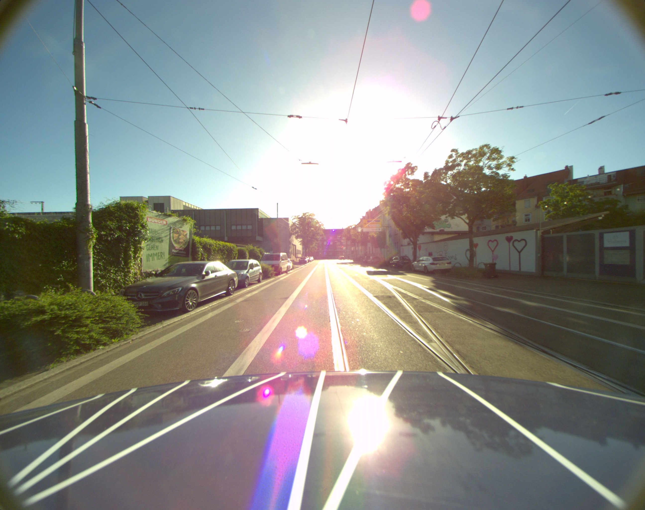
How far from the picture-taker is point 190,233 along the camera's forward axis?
511 inches

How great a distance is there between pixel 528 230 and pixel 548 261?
136 inches

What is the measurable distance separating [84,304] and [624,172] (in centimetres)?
7449

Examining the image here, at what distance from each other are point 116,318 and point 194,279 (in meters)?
2.73

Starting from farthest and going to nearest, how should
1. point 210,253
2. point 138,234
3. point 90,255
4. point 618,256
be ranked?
point 210,253 > point 618,256 > point 138,234 > point 90,255

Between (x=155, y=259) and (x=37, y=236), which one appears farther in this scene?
(x=155, y=259)

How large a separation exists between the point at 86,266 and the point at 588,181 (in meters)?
73.7

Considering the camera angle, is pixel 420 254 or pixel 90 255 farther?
pixel 420 254

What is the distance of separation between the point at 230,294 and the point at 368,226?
2946 centimetres

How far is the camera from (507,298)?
834 centimetres

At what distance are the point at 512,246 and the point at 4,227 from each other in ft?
71.8

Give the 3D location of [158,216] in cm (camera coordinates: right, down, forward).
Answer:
(-762, -191, 1042)

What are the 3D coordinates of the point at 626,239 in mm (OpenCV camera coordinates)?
(12461, -754, 9321)

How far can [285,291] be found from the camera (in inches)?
436

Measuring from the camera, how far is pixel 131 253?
344 inches

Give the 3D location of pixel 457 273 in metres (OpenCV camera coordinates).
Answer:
(9.14, 1.08, 15.52)

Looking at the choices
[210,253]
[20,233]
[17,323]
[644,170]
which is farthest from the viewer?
[644,170]

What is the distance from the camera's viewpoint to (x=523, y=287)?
10785 mm

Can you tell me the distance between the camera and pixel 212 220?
55639 millimetres

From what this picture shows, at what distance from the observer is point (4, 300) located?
17.8 feet

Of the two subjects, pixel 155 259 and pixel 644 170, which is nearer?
pixel 155 259

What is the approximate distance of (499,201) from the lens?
498 inches

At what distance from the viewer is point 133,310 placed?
5.71 meters
